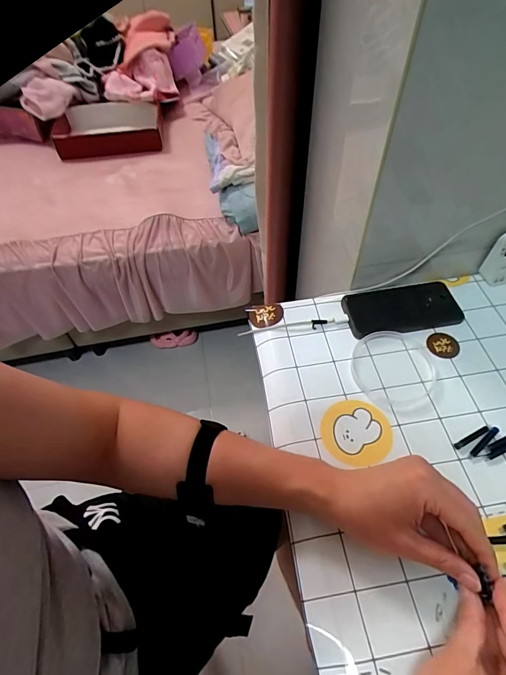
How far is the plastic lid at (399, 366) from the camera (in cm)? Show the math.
Edges: (351, 371), (436, 371)
Physical size parallel to the image plane ≈ 10.6 cm
Apparent size = 436 − 351 = 85 px
Focal length ≈ 380 px
Distance from the camera = focal length × physical size ÷ apparent size = 380 × 10.6 ÷ 85 = 47.4 cm
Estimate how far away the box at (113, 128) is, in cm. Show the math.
Edges: (50, 136), (161, 124)
Physical size parallel to the image plane ≈ 36.5 cm
Apparent size = √((161 − 50)² + (136 − 124)²) = 112 px
Distance from the camera = focal length × physical size ÷ apparent size = 380 × 36.5 ÷ 112 = 123.8 cm
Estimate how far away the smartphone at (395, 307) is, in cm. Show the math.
Edges: (347, 317), (457, 302)
Physical size parallel to the image plane ≈ 15.2 cm
Apparent size = √((457 − 347)² + (317 − 302)²) = 111 px
Distance from the camera = focal length × physical size ÷ apparent size = 380 × 15.2 ÷ 111 = 52.0 cm
